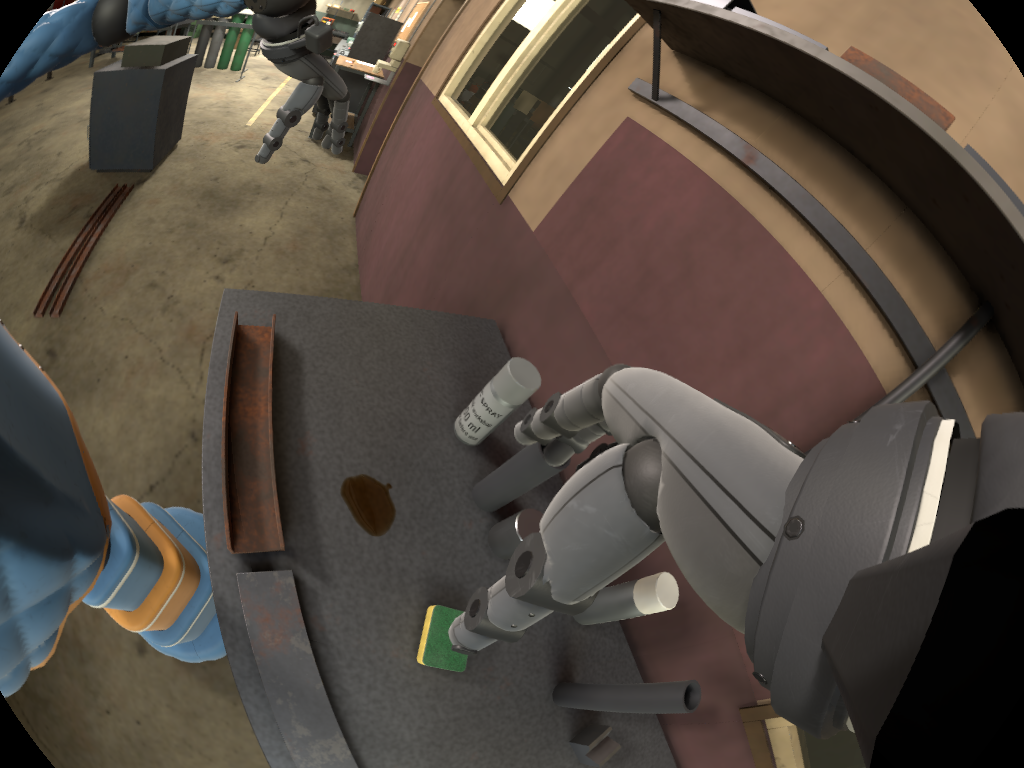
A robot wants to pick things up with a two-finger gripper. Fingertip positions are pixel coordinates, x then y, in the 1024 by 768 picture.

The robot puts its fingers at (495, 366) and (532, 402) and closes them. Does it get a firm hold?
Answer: Yes

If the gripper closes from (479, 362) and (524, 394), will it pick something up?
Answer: No

